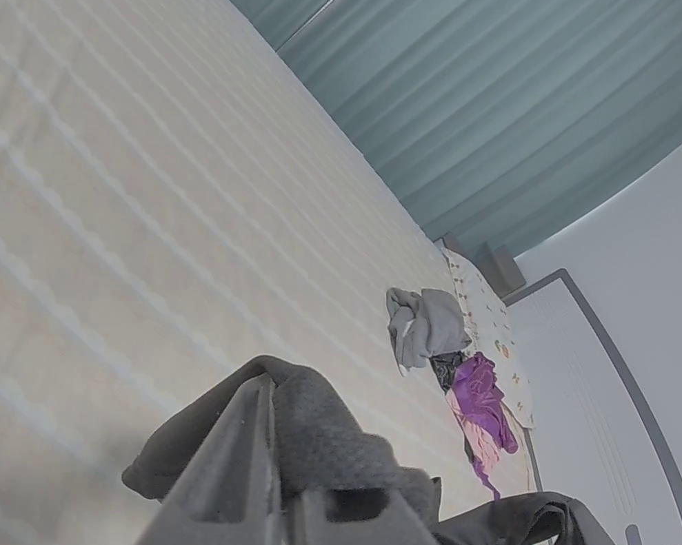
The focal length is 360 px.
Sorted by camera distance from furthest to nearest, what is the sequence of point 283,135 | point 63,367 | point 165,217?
point 283,135
point 165,217
point 63,367

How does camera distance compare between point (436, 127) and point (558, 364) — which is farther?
point (436, 127)

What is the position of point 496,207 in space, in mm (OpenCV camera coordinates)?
(844, -325, 1862)

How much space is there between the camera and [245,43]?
3.097ft

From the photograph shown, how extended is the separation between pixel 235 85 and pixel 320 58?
93.7 cm

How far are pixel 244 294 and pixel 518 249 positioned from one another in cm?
195.9

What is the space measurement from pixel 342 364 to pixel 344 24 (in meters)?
1.476

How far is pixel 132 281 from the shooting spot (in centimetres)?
30.7

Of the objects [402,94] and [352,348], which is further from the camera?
[402,94]

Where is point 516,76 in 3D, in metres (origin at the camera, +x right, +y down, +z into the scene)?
(0.848, -0.867, 1.436)

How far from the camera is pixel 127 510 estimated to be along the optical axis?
0.711 feet

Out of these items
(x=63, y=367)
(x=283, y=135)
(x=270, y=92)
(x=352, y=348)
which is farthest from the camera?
(x=270, y=92)

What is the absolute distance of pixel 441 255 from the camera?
162.3cm

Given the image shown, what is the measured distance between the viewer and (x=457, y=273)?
1.531 m

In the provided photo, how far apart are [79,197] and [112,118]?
0.477ft

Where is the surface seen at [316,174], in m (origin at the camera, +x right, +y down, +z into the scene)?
(-0.056, -0.238, 0.851)

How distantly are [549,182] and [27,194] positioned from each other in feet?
6.866

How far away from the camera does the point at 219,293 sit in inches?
15.78

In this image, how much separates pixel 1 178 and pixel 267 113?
66.2 cm

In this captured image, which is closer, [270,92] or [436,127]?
[270,92]

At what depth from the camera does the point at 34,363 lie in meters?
0.203

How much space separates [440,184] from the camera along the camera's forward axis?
179.7 cm

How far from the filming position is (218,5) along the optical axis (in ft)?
3.126
